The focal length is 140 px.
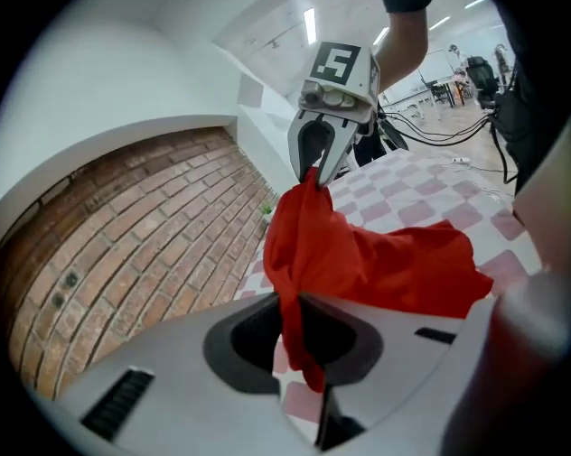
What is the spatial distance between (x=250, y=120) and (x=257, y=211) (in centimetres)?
61.8

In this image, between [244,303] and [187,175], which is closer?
[244,303]

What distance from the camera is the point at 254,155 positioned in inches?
35.28

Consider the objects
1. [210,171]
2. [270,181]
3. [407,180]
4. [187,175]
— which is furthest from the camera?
[270,181]

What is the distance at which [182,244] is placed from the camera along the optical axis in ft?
1.309

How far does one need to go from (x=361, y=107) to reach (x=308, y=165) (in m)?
0.107

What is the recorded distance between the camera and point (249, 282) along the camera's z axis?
1.592 feet

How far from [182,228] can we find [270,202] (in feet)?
1.957

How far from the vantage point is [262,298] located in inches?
3.85

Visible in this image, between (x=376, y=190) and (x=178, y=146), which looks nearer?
(x=376, y=190)

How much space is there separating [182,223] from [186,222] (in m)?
0.014

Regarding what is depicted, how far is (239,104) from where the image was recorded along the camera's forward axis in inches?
27.56

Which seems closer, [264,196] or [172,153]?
[172,153]

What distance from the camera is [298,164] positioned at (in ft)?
0.616

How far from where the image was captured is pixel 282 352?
0.220 meters

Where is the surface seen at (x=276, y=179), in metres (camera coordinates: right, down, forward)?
(-0.071, -0.363, 0.978)

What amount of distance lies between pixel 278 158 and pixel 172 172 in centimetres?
65.9

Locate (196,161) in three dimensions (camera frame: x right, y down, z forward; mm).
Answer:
(-425, -318, 546)

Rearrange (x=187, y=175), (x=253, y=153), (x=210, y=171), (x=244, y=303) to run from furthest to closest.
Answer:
(x=253, y=153), (x=210, y=171), (x=187, y=175), (x=244, y=303)

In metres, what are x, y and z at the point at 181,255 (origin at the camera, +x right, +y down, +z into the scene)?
(-0.342, 0.090, 0.382)

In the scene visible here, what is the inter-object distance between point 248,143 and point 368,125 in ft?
3.001

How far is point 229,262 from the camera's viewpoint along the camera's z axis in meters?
0.521

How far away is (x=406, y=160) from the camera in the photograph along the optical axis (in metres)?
0.402
